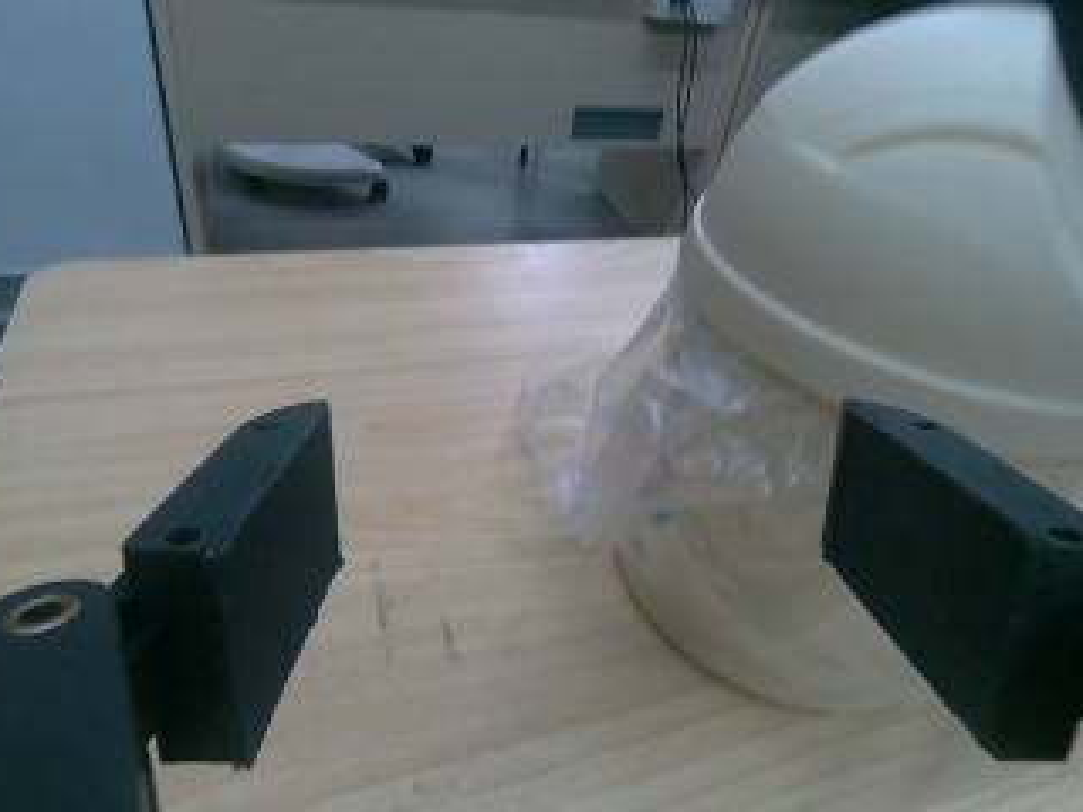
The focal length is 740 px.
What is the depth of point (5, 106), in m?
1.21
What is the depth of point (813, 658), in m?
0.22
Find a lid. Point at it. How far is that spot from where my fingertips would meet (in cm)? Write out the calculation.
Where the fingertips would meet: at (570, 455), depth ≈ 11.4 cm
Lid: at (918, 262), depth ≈ 16.0 cm
Ahead = object depth - fingertip depth = 16.0 - 11.4 = 4.6 cm
Right of the fingertips ≈ 8.0 cm
Down from the fingertips ≈ -3.9 cm
Straight-line distance = sqrt(ahead^2 + right^2 + down^2) = sqrt(4.6^2 + 8.0^2 + (-3.9)^2) = 10.0 cm
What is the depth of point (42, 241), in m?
1.37
